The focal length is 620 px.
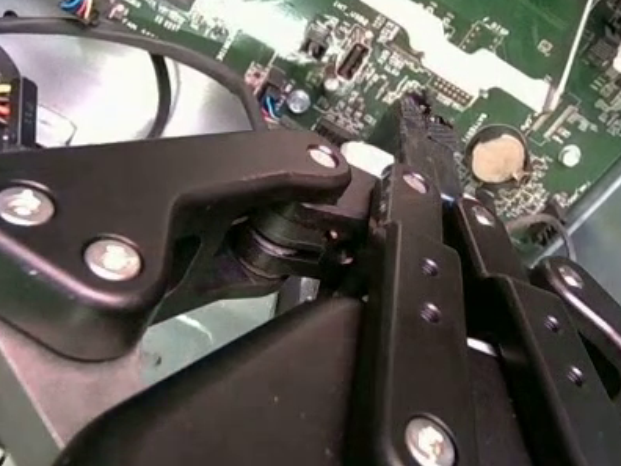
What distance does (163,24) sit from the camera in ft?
0.674

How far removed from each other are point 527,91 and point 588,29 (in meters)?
0.028

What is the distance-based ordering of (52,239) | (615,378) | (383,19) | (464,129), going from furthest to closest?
(464,129) → (383,19) → (615,378) → (52,239)

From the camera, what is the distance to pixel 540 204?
0.233 metres

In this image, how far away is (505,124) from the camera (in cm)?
21.5

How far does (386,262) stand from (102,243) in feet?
0.130

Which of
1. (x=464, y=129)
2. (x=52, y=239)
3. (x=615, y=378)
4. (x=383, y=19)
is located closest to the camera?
(x=52, y=239)

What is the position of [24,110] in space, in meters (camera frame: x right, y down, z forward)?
(-0.085, -0.037, 0.190)

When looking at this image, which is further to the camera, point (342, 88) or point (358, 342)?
point (342, 88)

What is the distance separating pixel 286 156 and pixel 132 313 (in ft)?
0.154

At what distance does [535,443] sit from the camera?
7.9cm

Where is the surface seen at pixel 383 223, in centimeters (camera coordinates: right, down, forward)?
(1.2, -0.2, 10.5)

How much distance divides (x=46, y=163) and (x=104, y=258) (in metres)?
0.017

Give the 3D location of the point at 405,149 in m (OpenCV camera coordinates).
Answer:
(0.022, -0.019, 0.141)

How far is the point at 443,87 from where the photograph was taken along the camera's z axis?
0.685 ft

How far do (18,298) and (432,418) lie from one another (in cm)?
4.6

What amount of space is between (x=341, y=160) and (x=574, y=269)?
0.053 m

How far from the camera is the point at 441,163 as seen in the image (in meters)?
0.143

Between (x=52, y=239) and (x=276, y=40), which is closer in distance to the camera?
(x=52, y=239)

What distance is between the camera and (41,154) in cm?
8.1

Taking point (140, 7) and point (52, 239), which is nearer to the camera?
point (52, 239)

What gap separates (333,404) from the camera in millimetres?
73

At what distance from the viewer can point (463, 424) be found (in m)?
0.069
